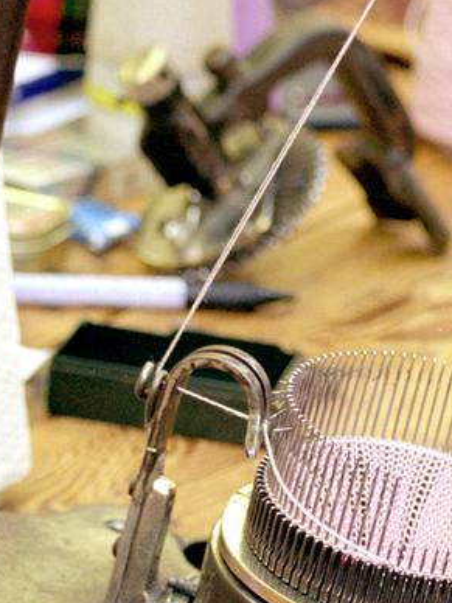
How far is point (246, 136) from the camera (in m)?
1.428
